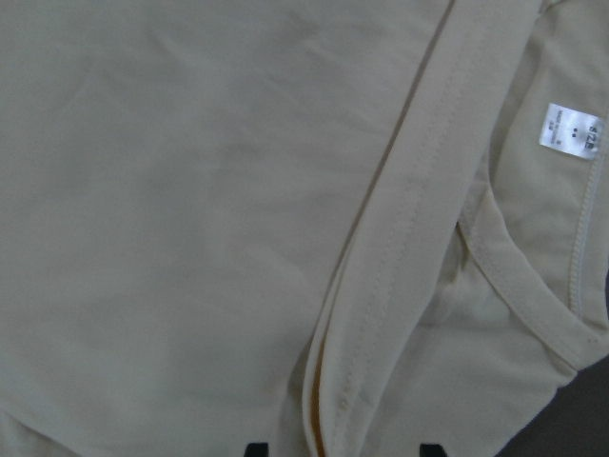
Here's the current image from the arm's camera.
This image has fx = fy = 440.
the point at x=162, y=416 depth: 18 centimetres
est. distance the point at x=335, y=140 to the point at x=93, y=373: 14 centimetres
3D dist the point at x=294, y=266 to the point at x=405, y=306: 5 centimetres
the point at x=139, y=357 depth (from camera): 18 centimetres
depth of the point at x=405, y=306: 18 centimetres
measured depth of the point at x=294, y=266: 18 centimetres
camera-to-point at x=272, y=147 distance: 19 centimetres
